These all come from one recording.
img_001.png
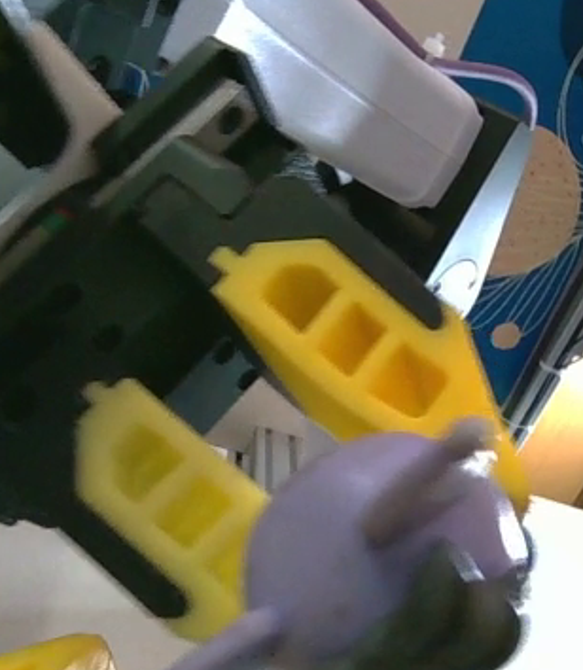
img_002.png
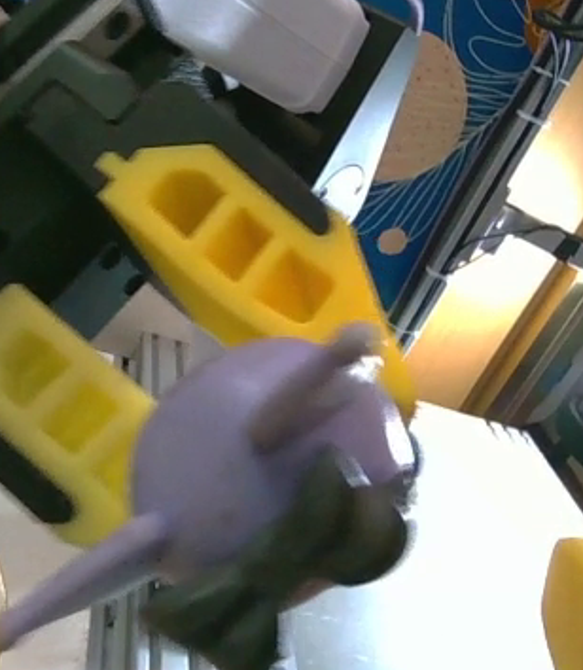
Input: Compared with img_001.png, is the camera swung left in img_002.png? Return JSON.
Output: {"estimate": "no"}
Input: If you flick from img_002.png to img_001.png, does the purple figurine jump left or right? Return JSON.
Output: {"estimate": "right"}
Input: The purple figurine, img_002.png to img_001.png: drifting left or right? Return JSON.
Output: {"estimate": "right"}
